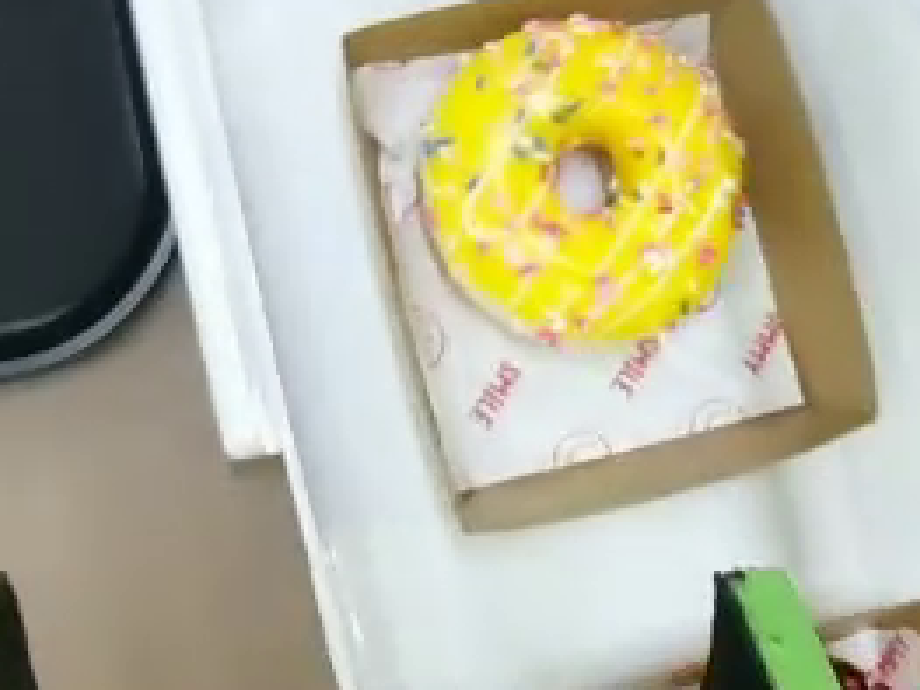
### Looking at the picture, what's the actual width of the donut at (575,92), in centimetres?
About 9.0 cm.

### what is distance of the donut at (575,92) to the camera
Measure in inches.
About 13.5 in.

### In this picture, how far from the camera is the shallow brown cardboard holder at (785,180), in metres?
About 0.372 m.

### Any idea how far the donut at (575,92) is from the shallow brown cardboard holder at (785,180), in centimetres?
About 7.6 cm.

